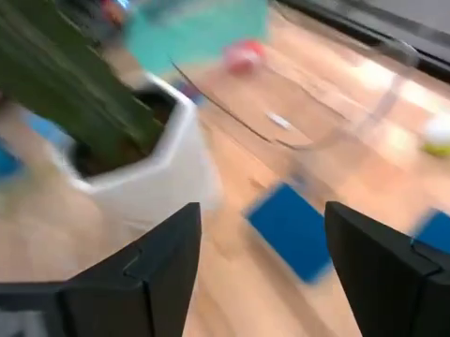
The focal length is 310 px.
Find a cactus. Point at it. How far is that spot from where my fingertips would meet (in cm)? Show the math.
Where the fingertips would meet: at (270, 218), depth: about 10.9 cm
Cactus: at (10, 36), depth: about 18.5 cm
Ahead = object depth - fingertip depth = 18.5 - 10.9 = 7.6 cm
Right of the fingertips: about -15.1 cm
Down from the fingertips: about -9.8 cm
Total distance = sqrt(ahead^2 + right^2 + down^2) = sqrt(7.6^2 + (-15.1)^2 + (-9.8)^2) = 19.5 cm
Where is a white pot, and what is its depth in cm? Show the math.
Pixel: (143, 191)
Opposite edges: (107, 210), (198, 123)
Apparent size = sqrt((198 - 107)^2 + (210 - 123)^2) = 126 px
True size: about 12.3 cm
Distance from the camera = focal length * true size / apparent size = 310 * 12.3 / 126 = 30.3 cm
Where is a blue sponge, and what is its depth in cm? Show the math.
Pixel: (285, 219)
Opposite edges: (266, 197), (328, 266)
Apparent size = sqrt((328 - 266)^2 + (266 - 197)^2) = 93 px
True size: about 10.0 cm
Distance from the camera = focal length * true size / apparent size = 310 * 10.0 / 93 = 33.3 cm
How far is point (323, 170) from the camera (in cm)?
36.8
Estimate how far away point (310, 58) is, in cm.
48.5
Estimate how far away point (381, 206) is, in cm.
32.8
